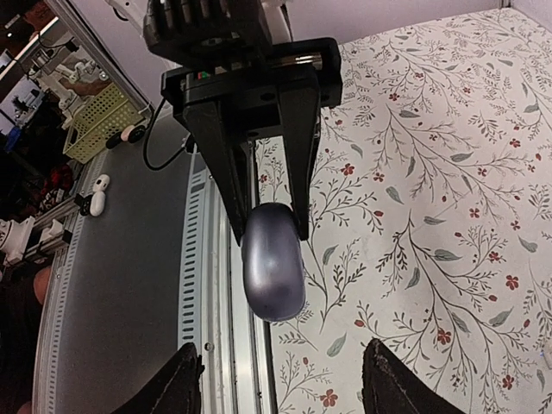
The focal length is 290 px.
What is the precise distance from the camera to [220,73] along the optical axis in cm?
14.1

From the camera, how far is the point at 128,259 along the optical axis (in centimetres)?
47.3

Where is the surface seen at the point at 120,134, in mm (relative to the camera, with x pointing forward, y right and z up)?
(737, -443, 202)

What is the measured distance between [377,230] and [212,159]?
24.7 centimetres

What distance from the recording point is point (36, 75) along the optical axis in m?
0.625

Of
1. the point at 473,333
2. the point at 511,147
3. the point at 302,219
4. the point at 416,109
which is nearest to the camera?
the point at 302,219

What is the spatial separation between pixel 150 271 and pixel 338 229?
30.1 cm

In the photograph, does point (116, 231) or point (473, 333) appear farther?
point (116, 231)

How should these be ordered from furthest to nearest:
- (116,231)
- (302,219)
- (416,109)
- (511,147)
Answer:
(116,231), (416,109), (511,147), (302,219)

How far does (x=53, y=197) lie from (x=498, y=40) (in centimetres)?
170.0

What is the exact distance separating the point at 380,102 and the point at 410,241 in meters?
0.245

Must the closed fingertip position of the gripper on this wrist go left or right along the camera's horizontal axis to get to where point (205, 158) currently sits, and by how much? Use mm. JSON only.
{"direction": "left", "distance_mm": 37}

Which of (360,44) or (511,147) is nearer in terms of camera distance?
(511,147)

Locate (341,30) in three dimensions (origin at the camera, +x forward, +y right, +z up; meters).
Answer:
(0.597, 0.151, 0.410)

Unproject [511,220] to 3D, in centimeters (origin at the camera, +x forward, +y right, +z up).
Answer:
(26.5, 27.3, -1.8)

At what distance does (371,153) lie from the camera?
0.393 metres

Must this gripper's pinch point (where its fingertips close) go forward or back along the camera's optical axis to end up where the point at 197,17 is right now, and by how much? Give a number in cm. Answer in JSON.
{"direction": "back", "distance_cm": 2.3}

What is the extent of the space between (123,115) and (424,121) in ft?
2.444

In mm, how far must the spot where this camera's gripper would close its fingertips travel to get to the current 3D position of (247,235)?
59

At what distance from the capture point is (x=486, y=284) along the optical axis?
9.75 inches

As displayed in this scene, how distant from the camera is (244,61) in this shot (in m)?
0.135

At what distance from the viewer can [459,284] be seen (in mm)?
261

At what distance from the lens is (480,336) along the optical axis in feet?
0.734

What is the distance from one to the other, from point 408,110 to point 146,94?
641 mm

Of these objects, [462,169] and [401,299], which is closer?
[401,299]

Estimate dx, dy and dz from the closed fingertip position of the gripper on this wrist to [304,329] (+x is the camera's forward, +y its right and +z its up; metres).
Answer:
(0.209, 0.030, -0.085)

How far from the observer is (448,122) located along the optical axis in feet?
1.205
